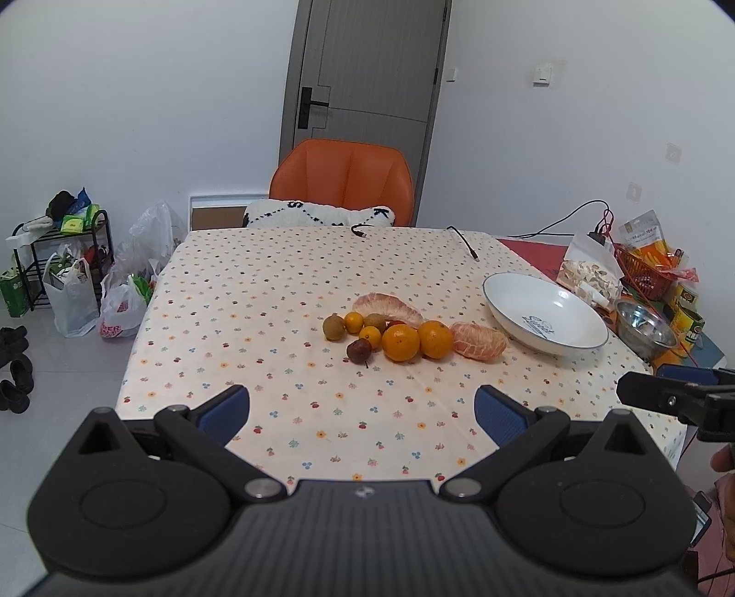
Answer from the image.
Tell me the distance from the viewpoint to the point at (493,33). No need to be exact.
118 cm
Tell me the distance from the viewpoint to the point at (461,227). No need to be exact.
168 cm
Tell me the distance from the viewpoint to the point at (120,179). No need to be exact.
138 cm
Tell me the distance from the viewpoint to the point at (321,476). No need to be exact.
23 cm
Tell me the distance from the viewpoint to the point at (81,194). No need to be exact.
127 cm
